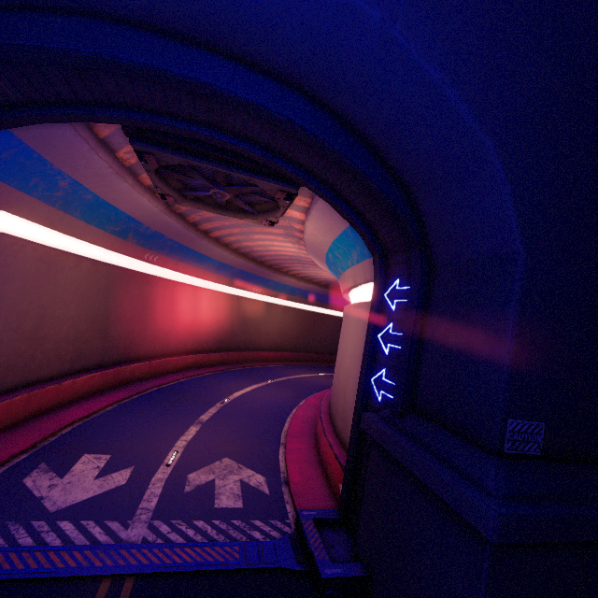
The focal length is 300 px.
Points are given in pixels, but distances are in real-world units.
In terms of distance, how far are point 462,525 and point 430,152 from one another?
738 centimetres

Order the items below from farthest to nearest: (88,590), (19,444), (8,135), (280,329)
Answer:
(280,329) > (19,444) > (8,135) > (88,590)

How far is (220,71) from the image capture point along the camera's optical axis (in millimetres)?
6797

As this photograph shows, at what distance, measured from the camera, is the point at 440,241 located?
24.8 ft

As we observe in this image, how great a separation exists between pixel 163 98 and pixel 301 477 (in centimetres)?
1375

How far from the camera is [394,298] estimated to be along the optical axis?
9477 mm

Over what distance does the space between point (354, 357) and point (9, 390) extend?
14.8 meters

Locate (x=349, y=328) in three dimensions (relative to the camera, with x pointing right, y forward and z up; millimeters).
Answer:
(2592, 15219, -1498)

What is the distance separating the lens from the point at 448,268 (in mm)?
7477

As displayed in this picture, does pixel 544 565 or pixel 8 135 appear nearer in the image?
pixel 544 565

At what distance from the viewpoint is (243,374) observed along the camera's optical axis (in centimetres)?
2984

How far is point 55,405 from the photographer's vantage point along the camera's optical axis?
1466 centimetres

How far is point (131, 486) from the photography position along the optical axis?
397 inches

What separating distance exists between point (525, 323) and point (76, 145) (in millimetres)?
13553

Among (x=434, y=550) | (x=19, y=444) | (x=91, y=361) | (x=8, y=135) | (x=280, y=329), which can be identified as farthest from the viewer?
(x=280, y=329)

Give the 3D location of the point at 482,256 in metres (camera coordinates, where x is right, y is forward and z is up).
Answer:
(4.01, 6.53, 0.93)

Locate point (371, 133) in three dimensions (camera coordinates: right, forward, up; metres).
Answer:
(1.76, 7.28, 4.04)

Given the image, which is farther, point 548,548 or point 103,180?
point 103,180

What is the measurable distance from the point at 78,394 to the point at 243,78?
17484mm

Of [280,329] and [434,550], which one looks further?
[280,329]

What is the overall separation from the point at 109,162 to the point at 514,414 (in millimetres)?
14616

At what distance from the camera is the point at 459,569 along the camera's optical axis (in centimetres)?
528

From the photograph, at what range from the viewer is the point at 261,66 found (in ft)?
22.6
